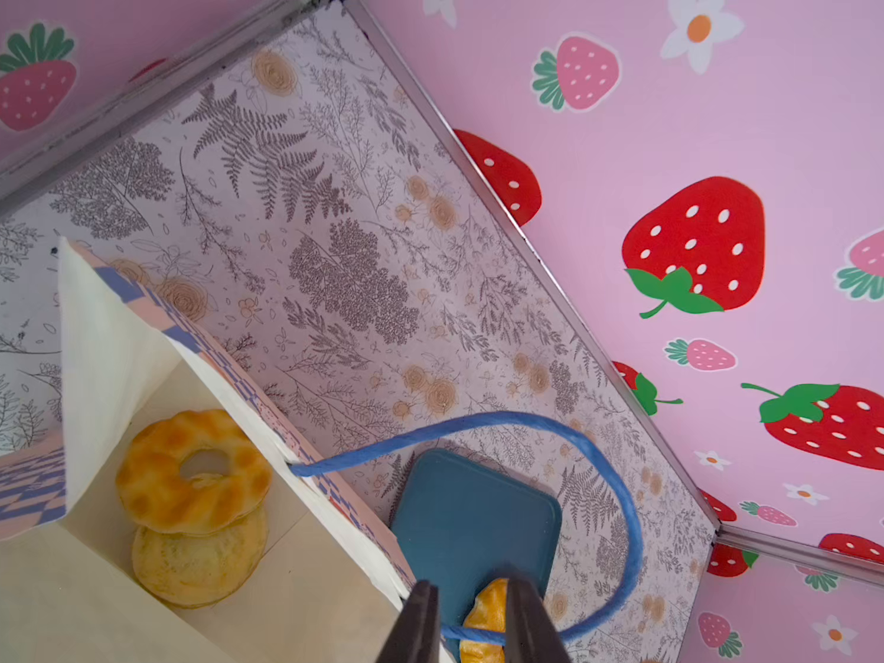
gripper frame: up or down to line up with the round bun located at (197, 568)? down
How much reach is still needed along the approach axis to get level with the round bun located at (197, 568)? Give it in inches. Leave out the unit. 5.5
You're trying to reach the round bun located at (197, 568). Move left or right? left
